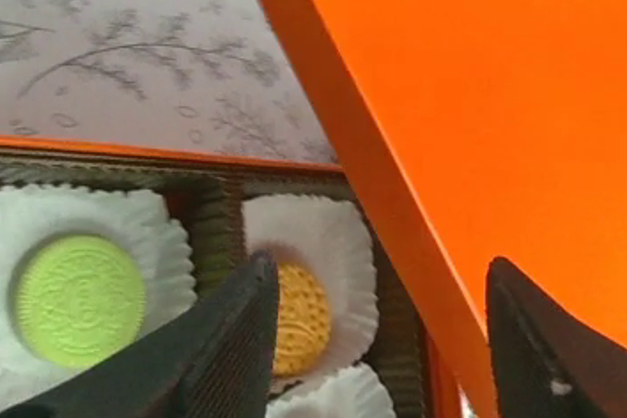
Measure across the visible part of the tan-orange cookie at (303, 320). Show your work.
Real size ≈ 4.5 cm
Opposite edges: (300, 373), (306, 269)
Size in pixels = sqrt((306 - 300)^2 + (373 - 269)^2) = 104 px
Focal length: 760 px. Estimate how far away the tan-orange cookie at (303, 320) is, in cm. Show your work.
Depth = focal length * real size / size in pixels = 760 * 4.5 / 104 = 32.9 cm
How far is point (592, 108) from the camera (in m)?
0.207
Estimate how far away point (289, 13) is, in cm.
15.8
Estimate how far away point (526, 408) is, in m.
0.105
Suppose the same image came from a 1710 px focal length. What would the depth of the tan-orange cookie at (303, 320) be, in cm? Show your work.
Depth = focal length * real size / size in pixels = 1710 * 4.5 / 104 = 74.0 cm
